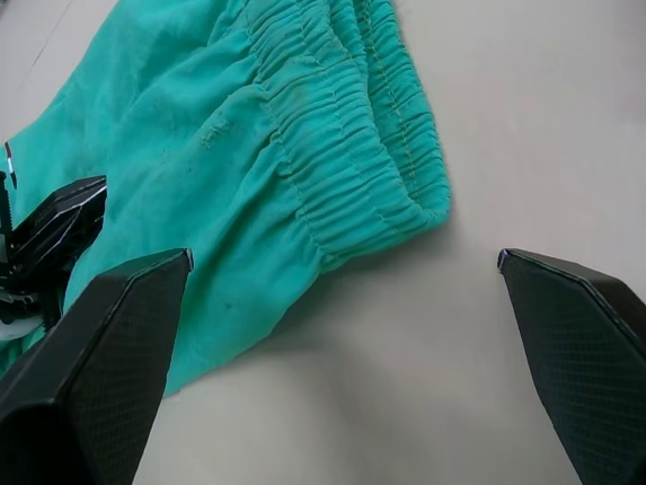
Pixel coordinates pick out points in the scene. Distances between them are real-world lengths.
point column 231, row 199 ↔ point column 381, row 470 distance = 8.3 centimeters
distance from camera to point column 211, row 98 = 13.2 centimeters
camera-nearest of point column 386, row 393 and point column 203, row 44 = Point column 386, row 393
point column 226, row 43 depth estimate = 13.0 centimeters
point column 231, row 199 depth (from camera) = 12.3 centimeters
